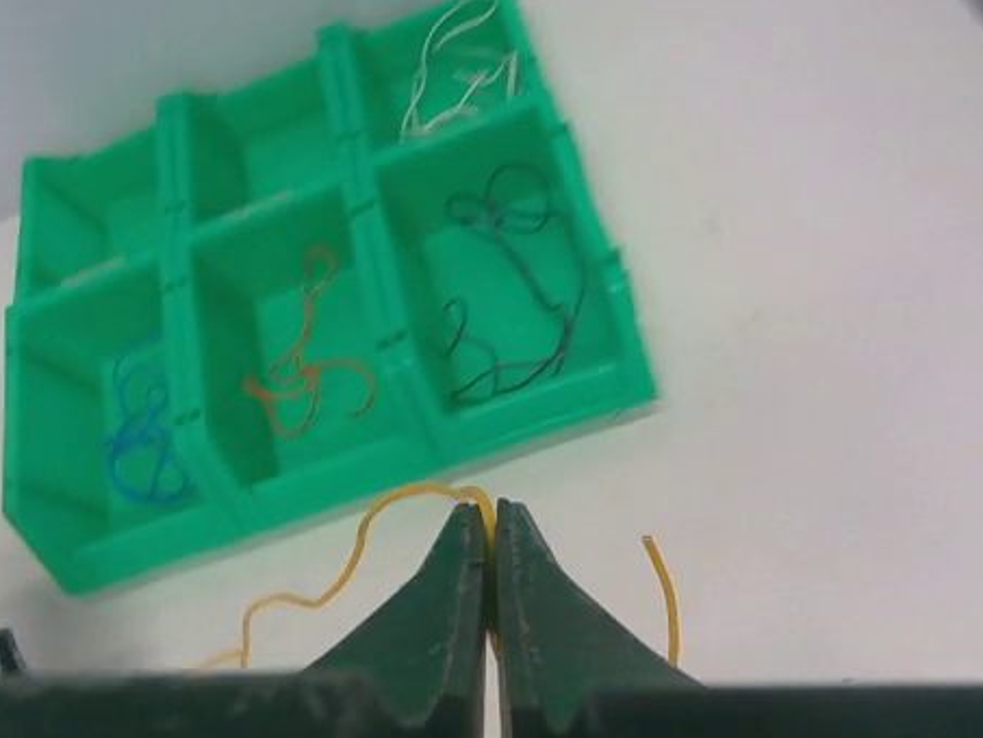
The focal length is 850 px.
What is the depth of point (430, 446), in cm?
44.9
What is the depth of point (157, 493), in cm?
53.0
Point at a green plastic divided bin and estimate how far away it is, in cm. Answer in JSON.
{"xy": [294, 304], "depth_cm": 55.6}
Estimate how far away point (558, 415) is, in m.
0.45
